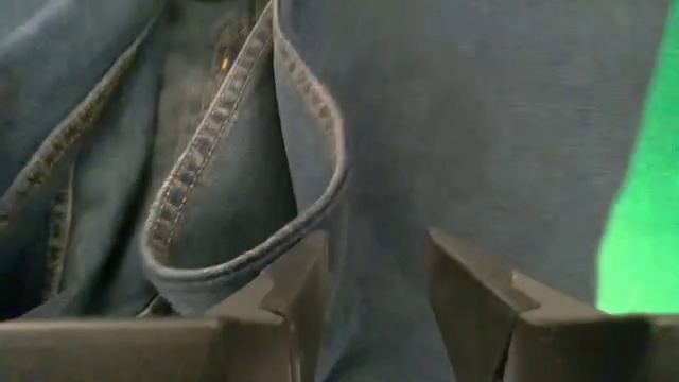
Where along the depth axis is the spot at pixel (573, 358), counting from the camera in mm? 46 millimetres
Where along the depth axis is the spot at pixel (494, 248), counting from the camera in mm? 188 millimetres
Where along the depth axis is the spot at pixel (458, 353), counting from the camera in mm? 81 millimetres
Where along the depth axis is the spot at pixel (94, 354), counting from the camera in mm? 34 millimetres
